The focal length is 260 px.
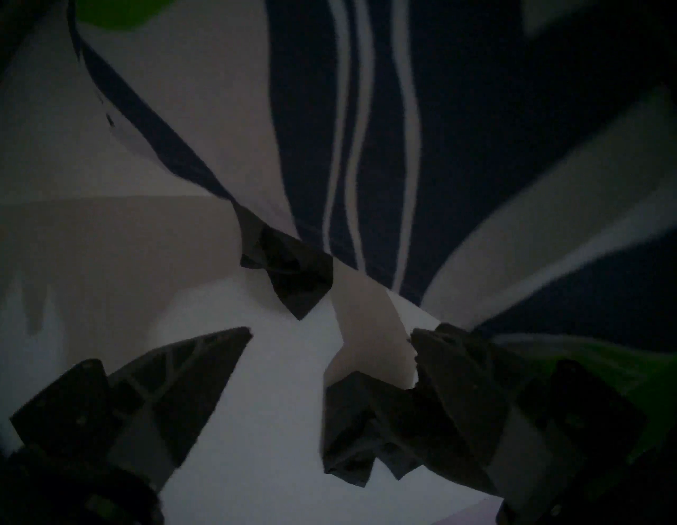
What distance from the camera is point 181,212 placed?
405 mm

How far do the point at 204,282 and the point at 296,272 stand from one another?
0.131 m

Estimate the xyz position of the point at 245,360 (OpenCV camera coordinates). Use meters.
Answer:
(-0.112, 0.128, 0.313)

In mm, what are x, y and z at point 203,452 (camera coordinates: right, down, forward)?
(-145, 214, 246)

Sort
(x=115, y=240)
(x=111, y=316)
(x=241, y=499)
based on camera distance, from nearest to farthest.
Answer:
(x=241, y=499) → (x=111, y=316) → (x=115, y=240)

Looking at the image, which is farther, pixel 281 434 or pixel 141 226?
pixel 141 226

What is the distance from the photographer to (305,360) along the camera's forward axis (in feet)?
1.086

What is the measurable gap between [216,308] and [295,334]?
0.369ft

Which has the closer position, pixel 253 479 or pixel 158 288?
pixel 253 479

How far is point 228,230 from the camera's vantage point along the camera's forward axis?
1.337ft

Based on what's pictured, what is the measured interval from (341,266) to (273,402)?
0.223 meters

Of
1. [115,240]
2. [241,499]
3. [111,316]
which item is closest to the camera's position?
[241,499]

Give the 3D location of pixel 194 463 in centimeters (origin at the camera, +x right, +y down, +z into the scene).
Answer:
(-15.3, 22.4, 23.7)

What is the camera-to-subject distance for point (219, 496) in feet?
0.740

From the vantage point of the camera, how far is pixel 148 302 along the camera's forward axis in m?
0.318

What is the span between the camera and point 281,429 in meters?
0.281

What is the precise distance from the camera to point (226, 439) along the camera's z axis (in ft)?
0.855

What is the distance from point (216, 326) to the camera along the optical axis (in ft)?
1.068

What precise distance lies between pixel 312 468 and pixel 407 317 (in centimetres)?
24.5

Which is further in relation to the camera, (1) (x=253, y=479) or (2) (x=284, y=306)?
(2) (x=284, y=306)

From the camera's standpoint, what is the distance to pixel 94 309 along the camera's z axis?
291mm

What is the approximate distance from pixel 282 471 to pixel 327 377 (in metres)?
0.120

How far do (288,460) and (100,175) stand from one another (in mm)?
494
